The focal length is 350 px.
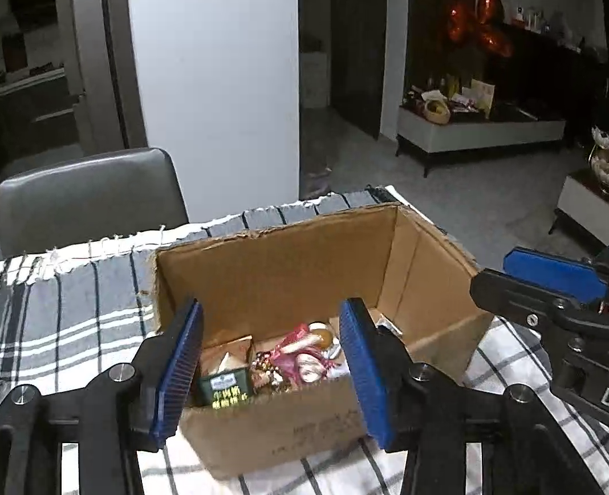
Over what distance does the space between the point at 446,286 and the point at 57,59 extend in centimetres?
361.9

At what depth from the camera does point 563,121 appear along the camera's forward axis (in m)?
2.58

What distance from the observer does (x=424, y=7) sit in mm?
1889

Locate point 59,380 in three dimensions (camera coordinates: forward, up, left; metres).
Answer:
(0.306, -0.160, 0.272)

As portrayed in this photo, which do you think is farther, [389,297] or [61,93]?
[61,93]

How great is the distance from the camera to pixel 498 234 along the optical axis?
178.8 cm

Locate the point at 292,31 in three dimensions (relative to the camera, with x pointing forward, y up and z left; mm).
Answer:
(1102, 784, 28)

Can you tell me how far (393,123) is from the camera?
2527 millimetres

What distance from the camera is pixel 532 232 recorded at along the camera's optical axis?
180.6cm

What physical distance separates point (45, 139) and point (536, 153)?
4680mm

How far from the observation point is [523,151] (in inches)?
108.69

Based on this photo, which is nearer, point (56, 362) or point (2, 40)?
point (56, 362)

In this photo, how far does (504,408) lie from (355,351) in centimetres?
4.9

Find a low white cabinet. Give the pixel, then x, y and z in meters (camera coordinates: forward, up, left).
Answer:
[480, 131], at (2.230, 0.810, -1.309)

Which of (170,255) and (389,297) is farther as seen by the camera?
(389,297)

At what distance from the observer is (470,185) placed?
223.7cm

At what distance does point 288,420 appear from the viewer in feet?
0.65

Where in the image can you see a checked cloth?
[59, 319]

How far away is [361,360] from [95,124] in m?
1.52
